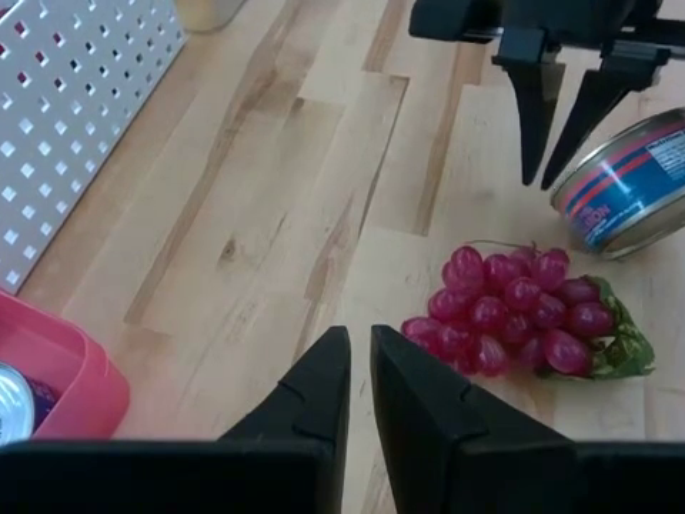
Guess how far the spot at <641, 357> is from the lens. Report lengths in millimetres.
Close to 226 mm.
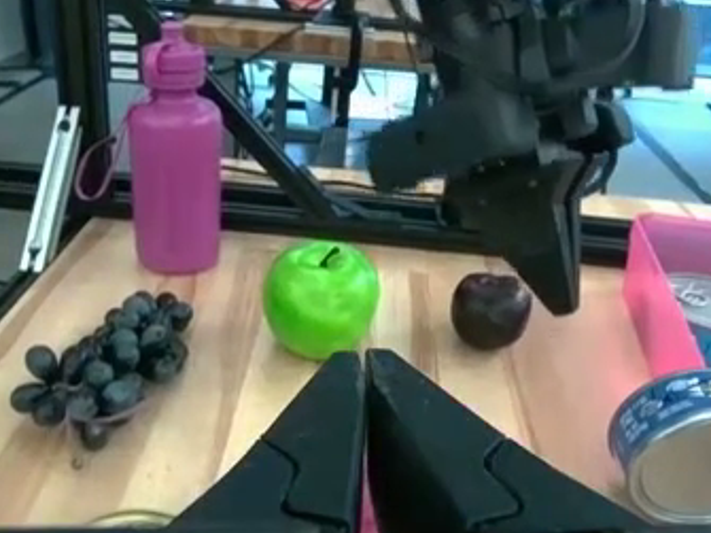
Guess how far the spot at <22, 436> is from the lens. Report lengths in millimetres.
Close to 390 mm.
